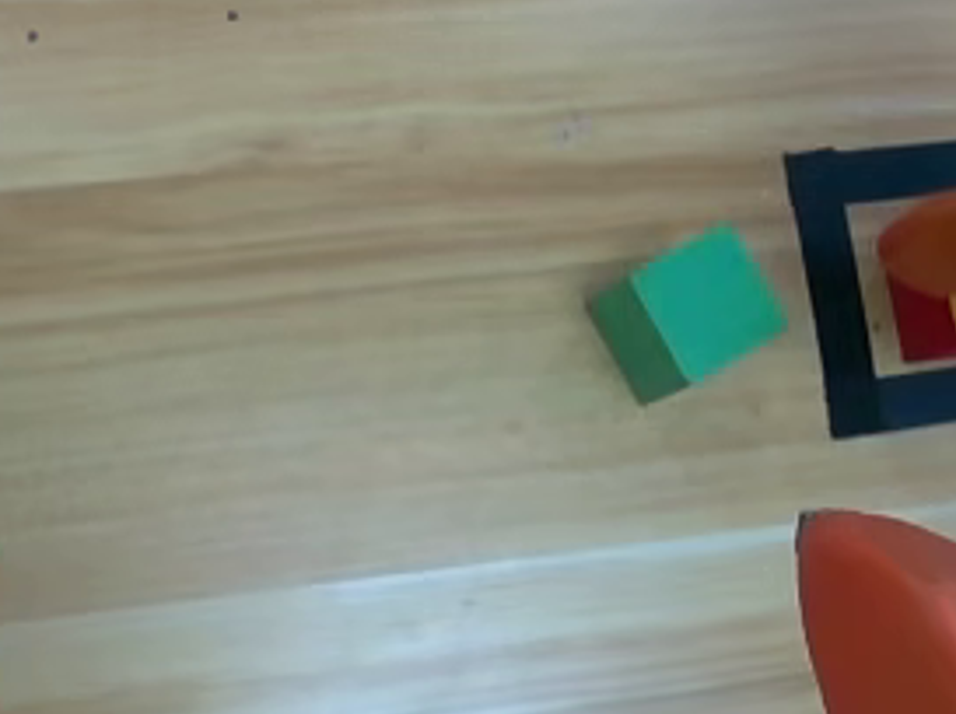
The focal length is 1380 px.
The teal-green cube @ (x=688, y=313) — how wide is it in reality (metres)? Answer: 0.038 m.
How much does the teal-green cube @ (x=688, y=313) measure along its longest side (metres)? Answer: 0.054 m.
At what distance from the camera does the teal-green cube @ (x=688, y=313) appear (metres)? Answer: 0.431 m.
